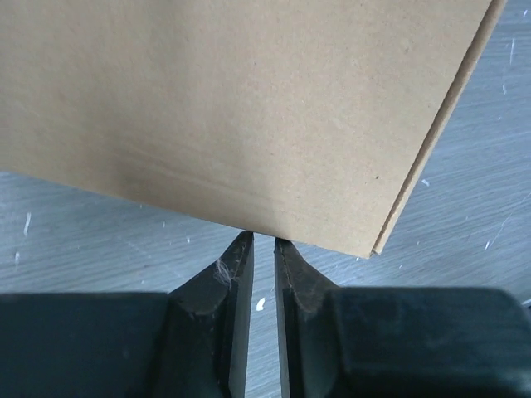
> How far must the jaws travel forward to reach the level of the cardboard @ <284, 119>?
About 0.013 m.
> How far do I shift left or right to line up with the cardboard @ <284, 119>?
0.009 m to the right.
